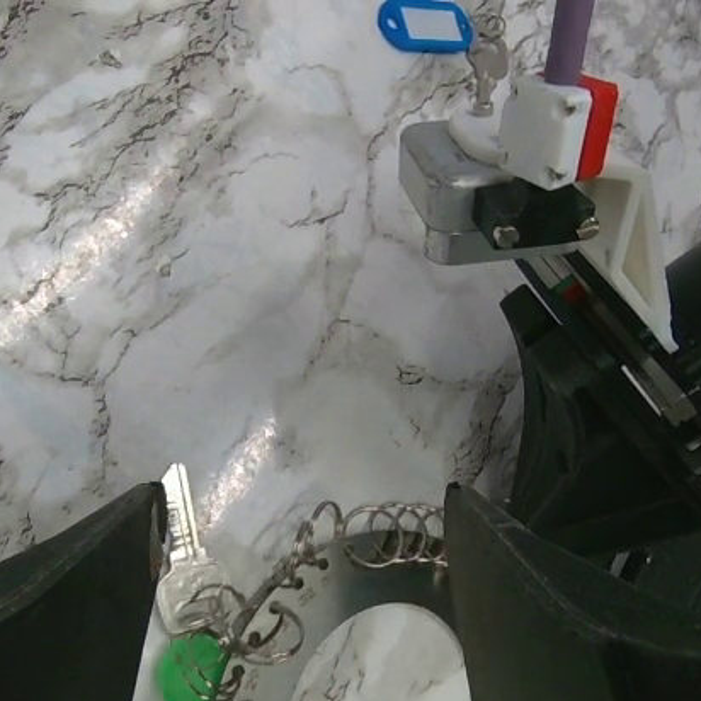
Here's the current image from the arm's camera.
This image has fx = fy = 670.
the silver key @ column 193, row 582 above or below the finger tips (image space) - Below.
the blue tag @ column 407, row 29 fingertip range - 22.4 cm.
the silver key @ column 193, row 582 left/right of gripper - Left.
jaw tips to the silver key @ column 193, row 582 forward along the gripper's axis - 1.5 cm.
